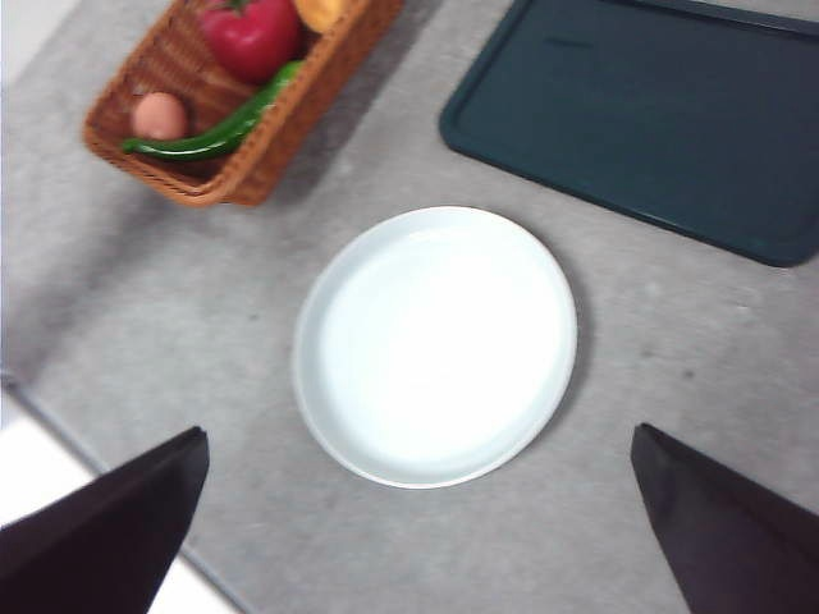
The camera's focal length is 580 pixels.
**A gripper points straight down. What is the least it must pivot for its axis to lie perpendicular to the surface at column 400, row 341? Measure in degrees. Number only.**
0

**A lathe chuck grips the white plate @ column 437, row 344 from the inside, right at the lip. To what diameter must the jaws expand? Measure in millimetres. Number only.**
180

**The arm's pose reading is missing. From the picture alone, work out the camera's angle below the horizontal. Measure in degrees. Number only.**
61

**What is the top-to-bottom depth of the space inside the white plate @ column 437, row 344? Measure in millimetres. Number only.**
12

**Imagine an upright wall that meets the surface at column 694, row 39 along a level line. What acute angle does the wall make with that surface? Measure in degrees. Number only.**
90

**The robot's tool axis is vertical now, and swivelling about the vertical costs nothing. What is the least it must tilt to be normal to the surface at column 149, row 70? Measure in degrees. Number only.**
87

